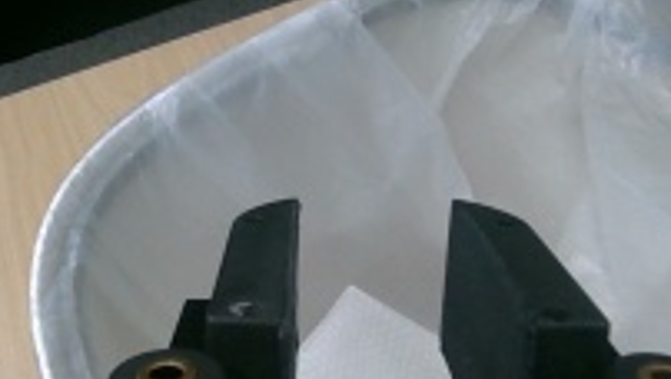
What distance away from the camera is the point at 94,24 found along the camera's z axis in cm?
128.0

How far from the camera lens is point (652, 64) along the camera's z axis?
220 mm

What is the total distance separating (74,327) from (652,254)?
0.193 metres

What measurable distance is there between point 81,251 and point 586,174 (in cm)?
17.7

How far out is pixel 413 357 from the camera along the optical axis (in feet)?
0.878

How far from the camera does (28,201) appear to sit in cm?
48.4

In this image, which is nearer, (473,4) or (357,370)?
(473,4)

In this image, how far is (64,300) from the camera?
16.9 cm

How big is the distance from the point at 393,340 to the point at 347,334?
0.058ft

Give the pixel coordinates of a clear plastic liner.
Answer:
(659, 141)

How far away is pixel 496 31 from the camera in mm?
247

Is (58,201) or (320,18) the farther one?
(320,18)

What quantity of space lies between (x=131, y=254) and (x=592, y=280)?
0.584 feet

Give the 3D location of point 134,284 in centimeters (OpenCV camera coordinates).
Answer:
(-5.7, 2.7, 20.2)

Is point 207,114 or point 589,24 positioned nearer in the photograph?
point 207,114

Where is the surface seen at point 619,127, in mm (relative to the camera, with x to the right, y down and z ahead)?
(91, -20, 236)

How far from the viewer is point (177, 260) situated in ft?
0.715

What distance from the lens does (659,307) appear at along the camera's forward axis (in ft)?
0.866
